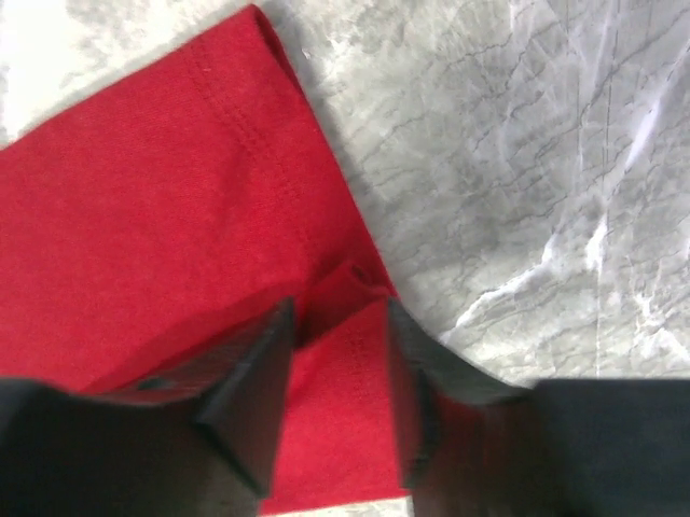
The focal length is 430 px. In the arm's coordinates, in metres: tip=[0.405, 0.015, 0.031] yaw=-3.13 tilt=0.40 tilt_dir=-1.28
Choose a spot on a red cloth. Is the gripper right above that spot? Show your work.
Red cloth: pixel (180, 201)
Going straight down, the gripper lands at: (340, 300)
Offset right in the image ≈ -0.059 m
Offset up in the image ≈ 0.034 m
Image right, in the arm's axes = (cos(yaw), sin(yaw)) = (cos(-3.13), sin(-3.13)) = (-1.000, -0.012)
Image up, in the arm's axes = (-sin(yaw), cos(yaw)) = (0.012, -1.000)
Move = offset right × image right + offset up × image up = -0.059 × (-1.000, -0.012) + 0.034 × (0.012, -1.000) = (0.059, -0.033) m
New position = tip + move = (0.405, 0.015) + (0.059, -0.033) = (0.464, -0.018) m
Length of the move = √(0.059² + (-0.033)²) = 0.068 m
Lined up (within 0.02 m)? 0.068 ≥ 0.02, so no
